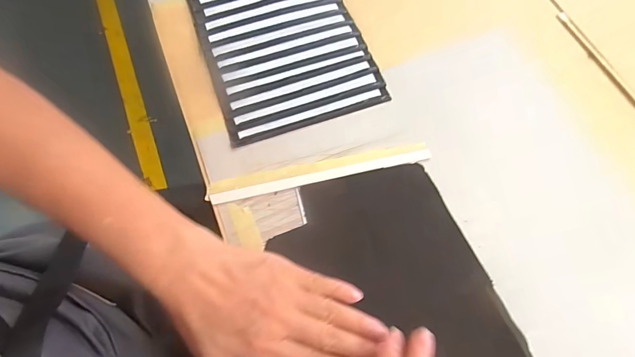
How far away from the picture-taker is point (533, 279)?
1.094 ft

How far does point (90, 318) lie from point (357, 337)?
23.8 centimetres

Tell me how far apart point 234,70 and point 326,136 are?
126 millimetres

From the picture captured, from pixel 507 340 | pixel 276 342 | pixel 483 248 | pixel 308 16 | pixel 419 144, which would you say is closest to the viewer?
pixel 276 342

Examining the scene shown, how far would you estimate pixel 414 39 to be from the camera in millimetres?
451

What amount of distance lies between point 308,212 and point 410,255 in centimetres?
9.9

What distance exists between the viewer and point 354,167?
14.37 inches

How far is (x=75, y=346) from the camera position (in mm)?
307

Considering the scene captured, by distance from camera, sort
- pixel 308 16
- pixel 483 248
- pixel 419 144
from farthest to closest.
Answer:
pixel 308 16 → pixel 419 144 → pixel 483 248

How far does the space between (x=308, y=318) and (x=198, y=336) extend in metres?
0.080

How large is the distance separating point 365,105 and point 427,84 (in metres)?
0.077

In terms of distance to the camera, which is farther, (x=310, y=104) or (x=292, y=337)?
(x=310, y=104)

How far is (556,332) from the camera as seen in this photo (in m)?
0.316

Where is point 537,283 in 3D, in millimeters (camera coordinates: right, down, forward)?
(196, 93, 333)

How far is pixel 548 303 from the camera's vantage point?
1.069 ft

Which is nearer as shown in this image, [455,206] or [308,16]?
[455,206]

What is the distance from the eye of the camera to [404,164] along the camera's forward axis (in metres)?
0.368

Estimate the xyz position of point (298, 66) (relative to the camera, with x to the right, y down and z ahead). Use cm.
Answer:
(-2.1, -12.2, 40.6)

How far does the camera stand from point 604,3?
0.621 meters

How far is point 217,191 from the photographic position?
1.155ft

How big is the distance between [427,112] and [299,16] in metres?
0.183

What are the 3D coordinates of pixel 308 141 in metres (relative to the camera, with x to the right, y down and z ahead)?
(-0.009, -0.038, 0.377)

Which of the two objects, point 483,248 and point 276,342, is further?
point 483,248
